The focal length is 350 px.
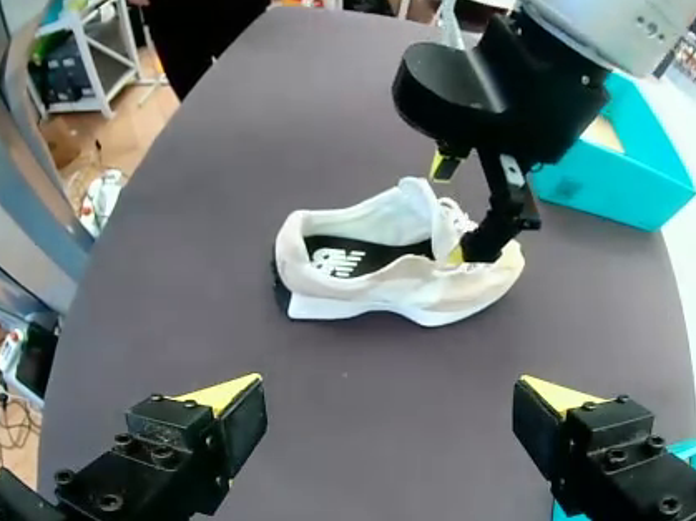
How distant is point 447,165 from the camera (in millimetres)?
305

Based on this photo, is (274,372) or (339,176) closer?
(274,372)

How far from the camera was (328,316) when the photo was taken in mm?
379

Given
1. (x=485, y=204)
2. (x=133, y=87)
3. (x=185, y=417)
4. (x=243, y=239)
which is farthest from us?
(x=133, y=87)

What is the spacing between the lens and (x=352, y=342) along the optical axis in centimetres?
37.8

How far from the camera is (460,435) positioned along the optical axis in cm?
33.1

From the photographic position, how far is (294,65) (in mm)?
626

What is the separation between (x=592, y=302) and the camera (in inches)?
16.30

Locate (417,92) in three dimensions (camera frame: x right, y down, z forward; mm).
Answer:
(34, -87, 163)

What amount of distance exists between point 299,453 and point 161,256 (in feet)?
0.960

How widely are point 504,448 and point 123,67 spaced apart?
2.551 meters

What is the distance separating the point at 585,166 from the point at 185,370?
59.3 centimetres

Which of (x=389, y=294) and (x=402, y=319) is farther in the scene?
(x=402, y=319)

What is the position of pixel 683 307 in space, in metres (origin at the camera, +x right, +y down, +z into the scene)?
(0.610, 0.093, 0.417)

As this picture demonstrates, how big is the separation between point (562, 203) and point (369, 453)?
47.4 cm

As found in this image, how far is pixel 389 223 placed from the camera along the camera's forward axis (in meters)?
0.368

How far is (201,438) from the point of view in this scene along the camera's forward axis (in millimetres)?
71

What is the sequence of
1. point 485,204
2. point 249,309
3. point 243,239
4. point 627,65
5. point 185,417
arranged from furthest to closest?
point 485,204 → point 243,239 → point 249,309 → point 627,65 → point 185,417

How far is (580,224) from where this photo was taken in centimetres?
48.1

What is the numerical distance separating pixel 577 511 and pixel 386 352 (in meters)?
0.322

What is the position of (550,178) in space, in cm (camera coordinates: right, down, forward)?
(31.0, -12.8, 46.4)

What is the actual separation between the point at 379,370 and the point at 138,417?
12.53 inches
